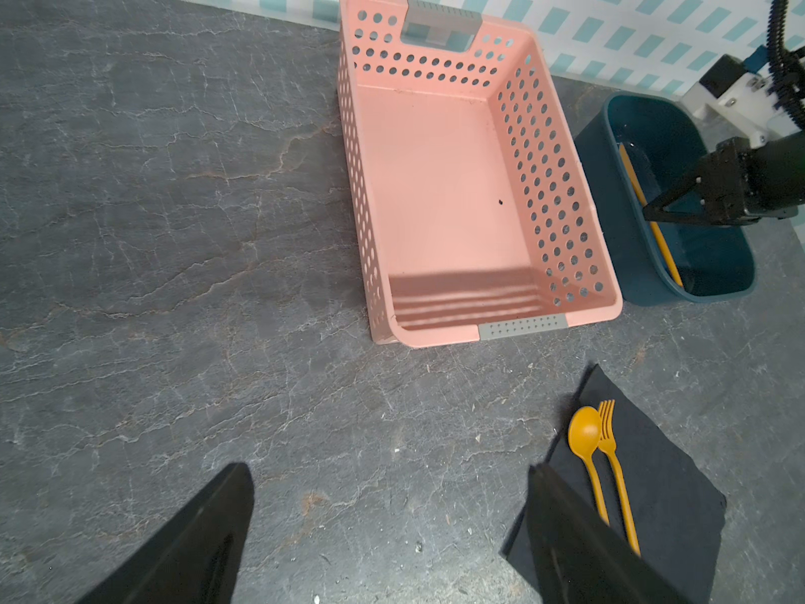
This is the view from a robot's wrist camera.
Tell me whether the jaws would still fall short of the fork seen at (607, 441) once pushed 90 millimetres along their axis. Yes.
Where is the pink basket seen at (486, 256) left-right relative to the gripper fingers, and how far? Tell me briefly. For the pink basket seen at (486, 256): 110 millimetres right.
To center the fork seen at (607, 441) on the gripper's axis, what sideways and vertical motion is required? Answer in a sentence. The alignment correction needed for the fork seen at (607, 441) in the gripper's own frame is 223 millimetres right and 187 millimetres down.
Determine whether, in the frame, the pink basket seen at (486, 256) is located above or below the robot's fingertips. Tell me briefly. The pink basket seen at (486, 256) appears above the robot's fingertips in the frame.
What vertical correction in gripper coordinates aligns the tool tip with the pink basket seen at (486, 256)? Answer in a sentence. In the tool frame, the vertical correction needed to align with the pink basket seen at (486, 256) is 41 millimetres down.
